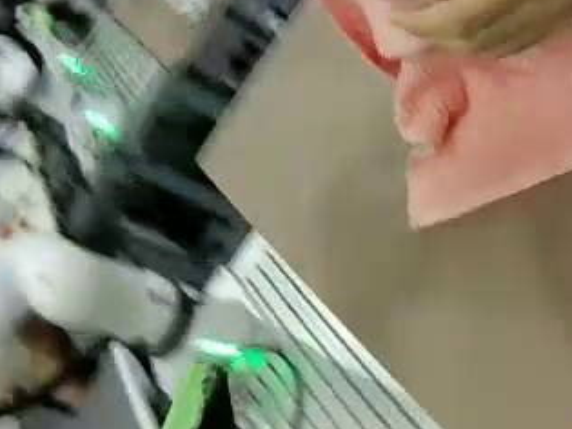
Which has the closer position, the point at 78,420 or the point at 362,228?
the point at 362,228

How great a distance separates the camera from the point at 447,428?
1.920 feet

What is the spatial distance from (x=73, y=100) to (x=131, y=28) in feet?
1.230

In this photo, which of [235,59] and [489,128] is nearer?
[489,128]

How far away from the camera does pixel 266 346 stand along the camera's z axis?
1047mm

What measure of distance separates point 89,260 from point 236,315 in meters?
0.285

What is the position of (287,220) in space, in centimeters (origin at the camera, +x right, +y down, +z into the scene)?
(0.2, 0.9, 89.6)

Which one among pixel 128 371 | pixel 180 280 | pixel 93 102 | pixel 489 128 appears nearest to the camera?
pixel 489 128

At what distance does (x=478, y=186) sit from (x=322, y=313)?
392 mm

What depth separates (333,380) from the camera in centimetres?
92.1

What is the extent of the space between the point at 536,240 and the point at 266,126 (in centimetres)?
54.5

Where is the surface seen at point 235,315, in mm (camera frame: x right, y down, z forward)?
(-86, 166, 1081)

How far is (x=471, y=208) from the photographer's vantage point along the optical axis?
667mm

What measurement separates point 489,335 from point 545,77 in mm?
268

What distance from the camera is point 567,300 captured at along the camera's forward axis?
543mm

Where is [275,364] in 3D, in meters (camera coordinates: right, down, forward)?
(-0.021, 0.235, 1.021)

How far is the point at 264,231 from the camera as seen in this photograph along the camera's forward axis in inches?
36.29

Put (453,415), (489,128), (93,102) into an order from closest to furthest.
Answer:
(453,415) < (489,128) < (93,102)

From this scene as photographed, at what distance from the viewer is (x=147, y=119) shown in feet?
6.555

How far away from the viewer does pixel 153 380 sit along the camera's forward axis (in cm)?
126.4

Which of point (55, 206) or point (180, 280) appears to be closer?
point (55, 206)

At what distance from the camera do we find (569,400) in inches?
19.93

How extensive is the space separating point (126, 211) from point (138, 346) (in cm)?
157.9
